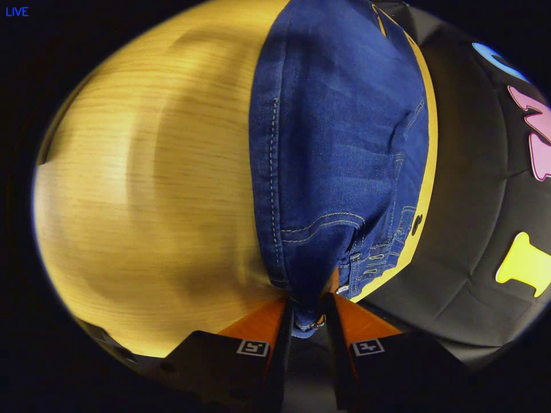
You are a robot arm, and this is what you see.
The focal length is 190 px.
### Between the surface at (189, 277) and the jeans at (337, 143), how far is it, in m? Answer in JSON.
{"answer_m": 0.131}

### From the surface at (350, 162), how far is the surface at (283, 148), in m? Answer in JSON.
{"answer_m": 0.055}

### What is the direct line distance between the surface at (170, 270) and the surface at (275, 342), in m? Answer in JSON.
{"answer_m": 0.070}

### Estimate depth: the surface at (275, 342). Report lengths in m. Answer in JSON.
{"answer_m": 0.066}

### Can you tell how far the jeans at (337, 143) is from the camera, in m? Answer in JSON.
{"answer_m": 0.107}

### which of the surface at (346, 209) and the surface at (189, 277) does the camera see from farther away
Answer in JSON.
{"answer": "surface at (346, 209)"}

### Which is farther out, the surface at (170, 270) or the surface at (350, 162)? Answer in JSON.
{"answer": "surface at (350, 162)"}

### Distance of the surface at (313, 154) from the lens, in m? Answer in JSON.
{"answer_m": 0.100}

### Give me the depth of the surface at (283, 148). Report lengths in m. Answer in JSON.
{"answer_m": 0.093}

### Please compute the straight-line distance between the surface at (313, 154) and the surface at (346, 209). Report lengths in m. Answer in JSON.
{"answer_m": 0.057}

